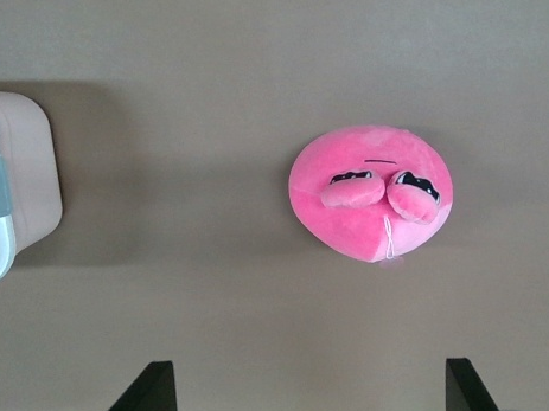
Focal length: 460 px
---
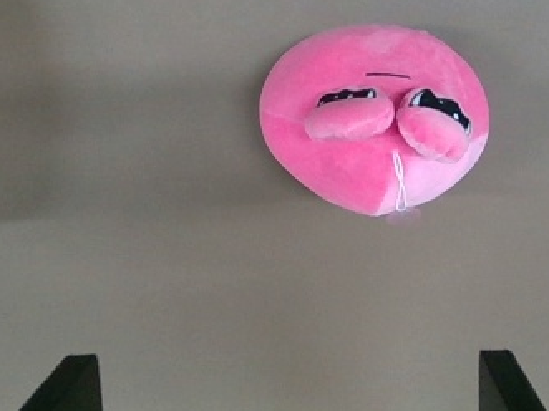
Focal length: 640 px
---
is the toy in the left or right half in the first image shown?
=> right
